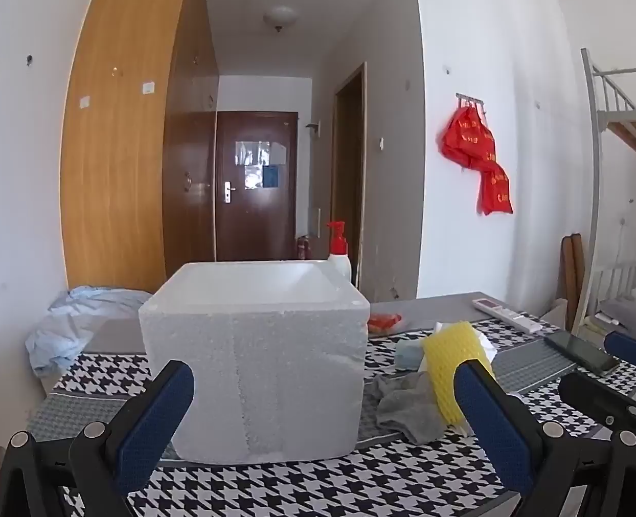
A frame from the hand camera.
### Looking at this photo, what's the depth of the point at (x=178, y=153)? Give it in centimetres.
162 centimetres

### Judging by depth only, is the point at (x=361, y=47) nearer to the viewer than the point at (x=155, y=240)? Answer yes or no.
No

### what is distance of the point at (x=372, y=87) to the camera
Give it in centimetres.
199 centimetres

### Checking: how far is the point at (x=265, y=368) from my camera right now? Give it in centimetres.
23 centimetres

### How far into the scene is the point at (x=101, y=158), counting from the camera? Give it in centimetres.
119 centimetres

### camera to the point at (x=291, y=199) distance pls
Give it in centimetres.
396 centimetres

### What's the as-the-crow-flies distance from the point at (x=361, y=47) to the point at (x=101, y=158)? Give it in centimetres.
205 centimetres

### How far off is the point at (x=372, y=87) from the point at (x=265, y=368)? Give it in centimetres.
224 centimetres

